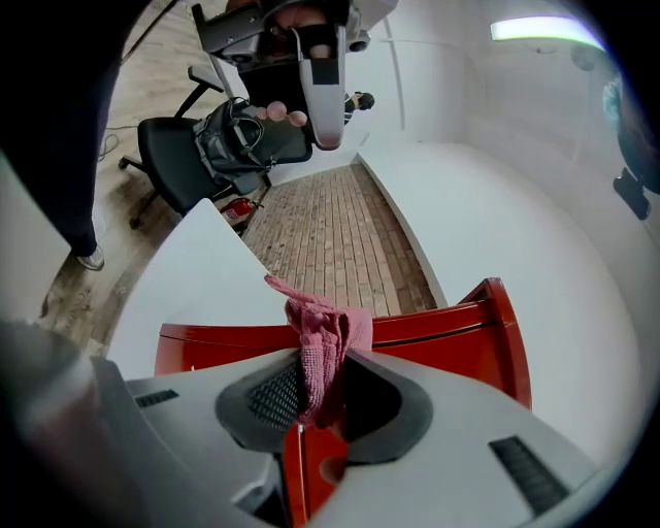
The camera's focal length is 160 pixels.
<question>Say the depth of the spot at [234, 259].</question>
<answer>0.476 m.</answer>
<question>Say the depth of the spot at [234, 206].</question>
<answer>1.060 m.</answer>
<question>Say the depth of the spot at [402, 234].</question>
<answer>0.902 m.</answer>
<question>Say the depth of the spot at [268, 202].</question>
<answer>1.758 m.</answer>
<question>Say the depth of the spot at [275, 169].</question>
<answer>2.020 m.</answer>
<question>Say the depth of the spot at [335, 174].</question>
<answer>1.782 m.</answer>
